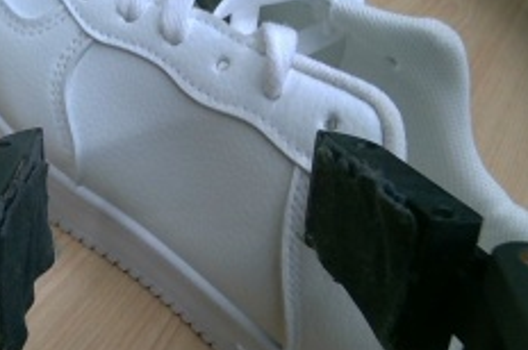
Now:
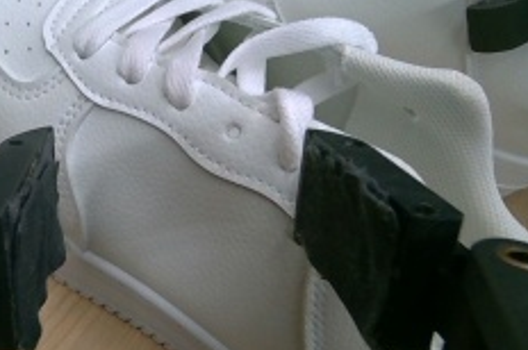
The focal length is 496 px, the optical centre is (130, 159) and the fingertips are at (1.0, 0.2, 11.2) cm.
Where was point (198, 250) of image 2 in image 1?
[184, 181]
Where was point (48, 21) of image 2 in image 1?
out of view
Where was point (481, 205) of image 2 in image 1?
[457, 158]
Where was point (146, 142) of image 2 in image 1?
[141, 75]
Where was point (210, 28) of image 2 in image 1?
out of view
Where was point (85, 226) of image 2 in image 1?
[79, 158]
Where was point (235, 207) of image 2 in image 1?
[221, 136]
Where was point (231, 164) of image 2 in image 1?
[218, 94]
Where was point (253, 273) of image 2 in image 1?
[236, 203]
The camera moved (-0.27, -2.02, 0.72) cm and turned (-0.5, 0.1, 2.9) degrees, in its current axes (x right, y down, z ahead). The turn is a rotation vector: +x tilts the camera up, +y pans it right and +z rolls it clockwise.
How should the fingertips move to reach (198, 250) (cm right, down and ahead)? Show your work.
Same point in image 1: (184, 181)
Lens distortion: small
Corrected for the turn = (184, 181) rotated by (0.5, -0.1, -2.9) degrees = (184, 174)
Shift in y = 174 − 250 = -76 px
Pixels from centre = 174 − 159 = 15 px
Depth = (focal length × move down − pixels from centre × move ahead) ÷ shift = (496 × (-2.02) − 15 × 0.72) ÷ (-76) = (-1001.92 − 10.8) ÷ (-76) = -1012.72 ÷ (-76) = 13.3 cm
Right of the camera = (x − centre x) × depth ÷ focal length = (198 − 130) × 13.3 ÷ 496 = 1.8 cm
Down from the camera = (y − centre y) × depth ÷ focal length = (250 − 159) × 13.3 ÷ 496 = 2.4 cm
Offset = (right, down, depth) − fingertips = (1.8, 2.4, 13.3) − (1.0, 0.2, 11.2) = (0.8, 2.2, 2.1) cm
Between the fingers? no
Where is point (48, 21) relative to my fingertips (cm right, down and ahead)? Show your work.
Same point in image 1: out of view, so can't triangulate
Depth ≈ 14.9 cm
Right of the camera = (x − centre x) × depth ÷ focal length = (48 − 130) × 14.9 ÷ 496 = -2.5 cm
Down from the camera = (y − centre y) × depth ÷ focal length = (21 − 159) × 14.9 ÷ 496 = -4.1 cm
Offset = (right, down, depth) − fingertips = (-2.5, -4.1, 14.9) − (1.0, 0.2, 11.2) = (-3.5, -4.3, 3.7) cm
Between the fingers? no
